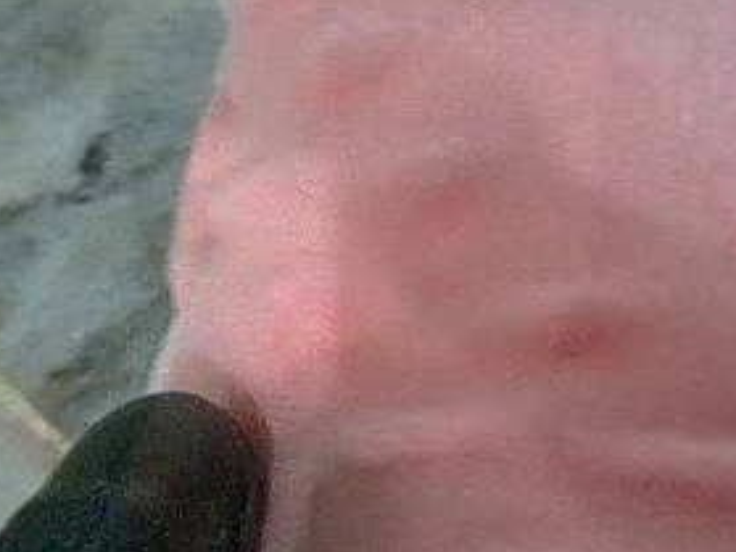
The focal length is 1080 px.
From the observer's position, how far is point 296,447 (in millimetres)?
100

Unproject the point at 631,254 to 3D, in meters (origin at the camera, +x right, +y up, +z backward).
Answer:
(0.024, 0.002, -0.098)

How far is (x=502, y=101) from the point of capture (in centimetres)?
10.8

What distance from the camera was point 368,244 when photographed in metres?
0.106

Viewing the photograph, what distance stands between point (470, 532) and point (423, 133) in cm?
4.1

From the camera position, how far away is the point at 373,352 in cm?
10.1

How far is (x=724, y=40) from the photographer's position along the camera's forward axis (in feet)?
0.362

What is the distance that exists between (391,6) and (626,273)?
0.041m

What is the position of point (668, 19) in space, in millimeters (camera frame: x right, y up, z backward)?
(31, 26, -111)

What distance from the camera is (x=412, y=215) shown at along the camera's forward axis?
106 millimetres

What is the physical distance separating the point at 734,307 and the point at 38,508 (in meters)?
0.061

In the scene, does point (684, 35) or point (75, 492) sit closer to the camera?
point (75, 492)

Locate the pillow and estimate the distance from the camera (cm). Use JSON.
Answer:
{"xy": [668, 289], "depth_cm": 9.6}

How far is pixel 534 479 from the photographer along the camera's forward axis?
89 mm

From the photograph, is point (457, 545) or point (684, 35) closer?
point (457, 545)

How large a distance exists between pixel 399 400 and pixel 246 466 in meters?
0.015

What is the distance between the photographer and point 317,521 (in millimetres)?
95
